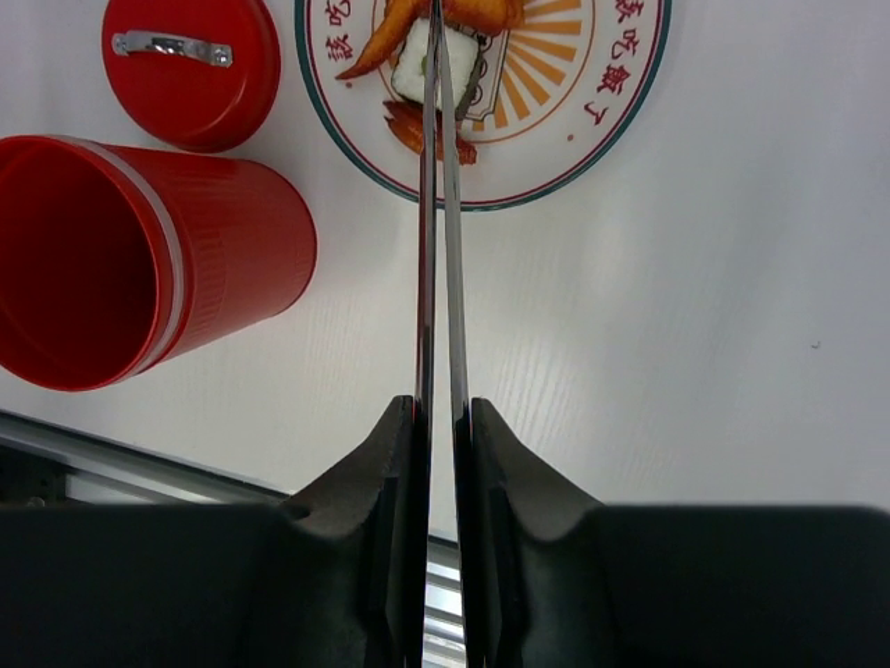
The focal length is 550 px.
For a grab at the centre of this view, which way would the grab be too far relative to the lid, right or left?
right
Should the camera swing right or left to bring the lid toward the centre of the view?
left
